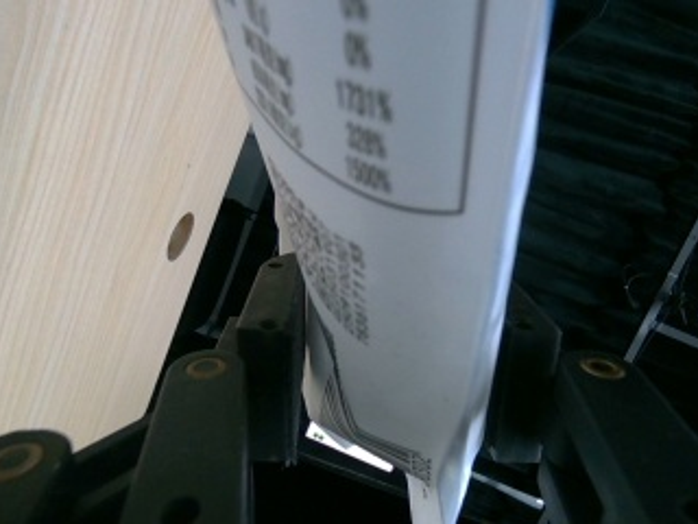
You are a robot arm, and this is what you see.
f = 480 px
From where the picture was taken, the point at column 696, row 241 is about 171 centimetres away.
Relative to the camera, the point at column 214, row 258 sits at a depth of 136 centimetres.
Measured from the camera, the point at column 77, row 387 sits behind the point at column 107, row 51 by 12 centimetres.
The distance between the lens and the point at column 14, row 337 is 26 centimetres.
